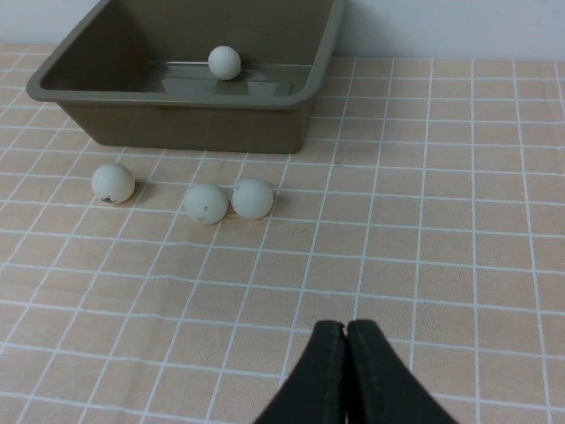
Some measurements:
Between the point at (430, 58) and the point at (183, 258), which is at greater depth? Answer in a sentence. Checking the point at (430, 58) against the point at (183, 258), the farther from the camera turns out to be the point at (430, 58).
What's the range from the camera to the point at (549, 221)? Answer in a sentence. By my estimate, the point at (549, 221) is 0.458 m from the camera.
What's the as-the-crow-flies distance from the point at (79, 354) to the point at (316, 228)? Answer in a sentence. From the point at (79, 354) to the point at (316, 228) it is 0.227 m.
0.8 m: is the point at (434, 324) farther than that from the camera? No
